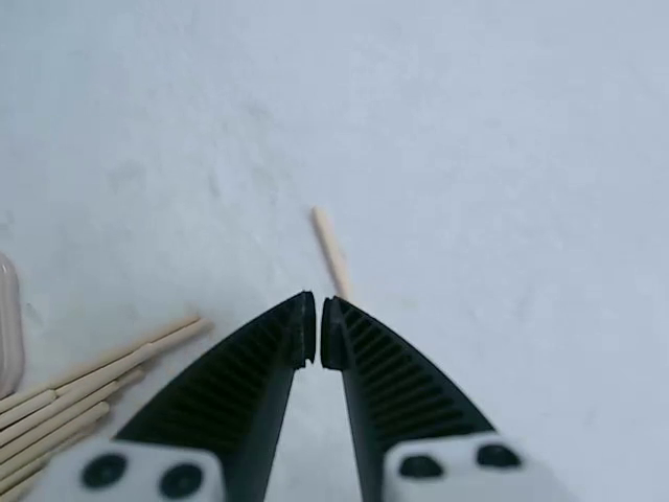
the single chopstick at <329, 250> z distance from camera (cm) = 20.7
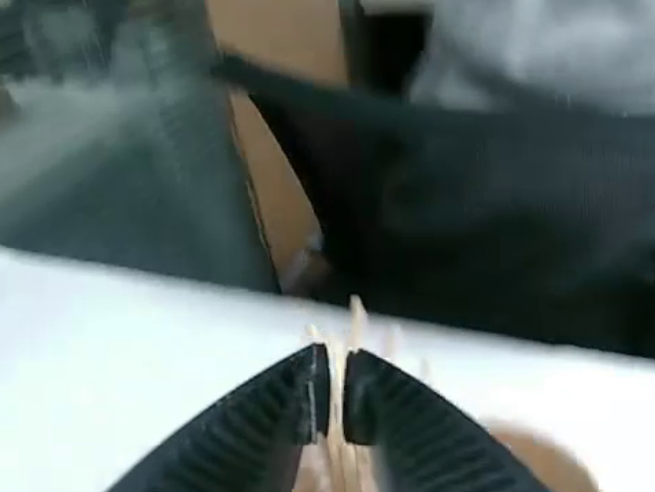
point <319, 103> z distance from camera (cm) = 52.3
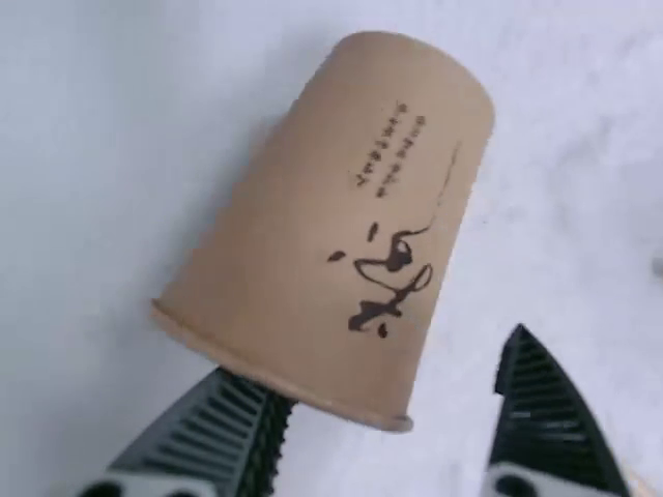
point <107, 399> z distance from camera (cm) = 16.3
